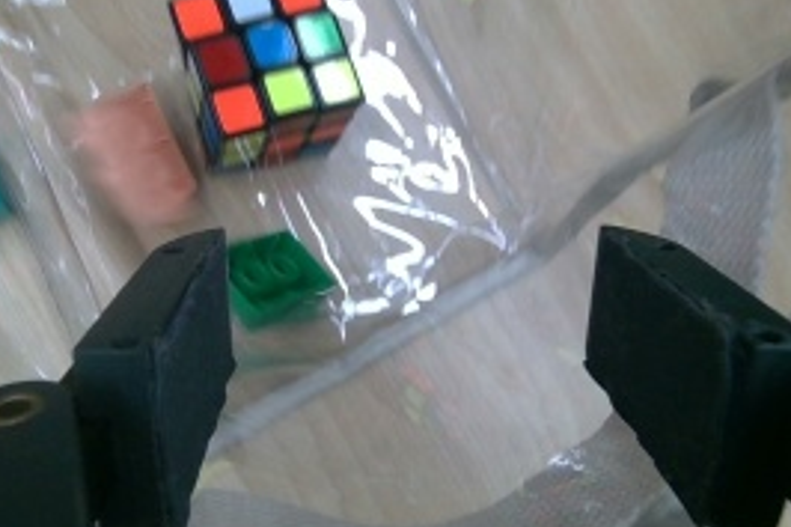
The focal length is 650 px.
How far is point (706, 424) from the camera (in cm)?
7.2
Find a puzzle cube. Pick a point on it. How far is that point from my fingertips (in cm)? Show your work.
Where the fingertips would meet: at (407, 276), depth ≈ 11.2 cm
Puzzle cube: at (275, 84), depth ≈ 22.7 cm
Ahead = object depth - fingertip depth = 22.7 - 11.2 = 11.5 cm
Right of the fingertips ≈ -3.7 cm
Down from the fingertips ≈ -5.9 cm
Straight-line distance = √(ahead² + right² + down²) = √(11.5² + (-3.7)² + (-5.9)²) = 13.4 cm
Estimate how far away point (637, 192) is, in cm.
32.0
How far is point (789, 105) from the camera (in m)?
0.35
